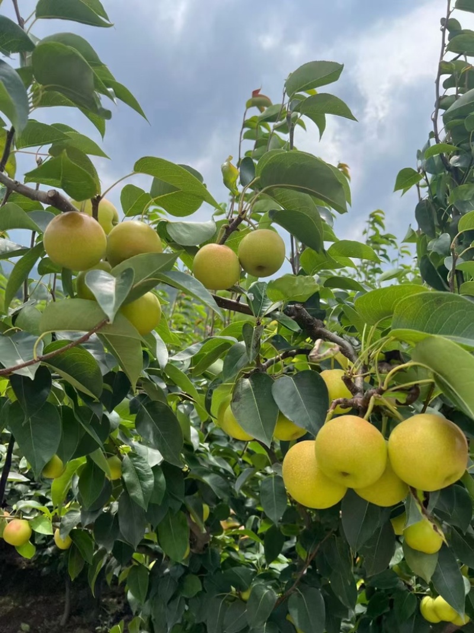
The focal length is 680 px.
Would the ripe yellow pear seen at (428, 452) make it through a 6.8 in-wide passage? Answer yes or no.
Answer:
Yes
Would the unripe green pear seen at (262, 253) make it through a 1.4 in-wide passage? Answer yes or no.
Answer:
No
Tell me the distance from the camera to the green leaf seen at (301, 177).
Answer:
35.3 in
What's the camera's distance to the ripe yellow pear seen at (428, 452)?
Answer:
27.5 in
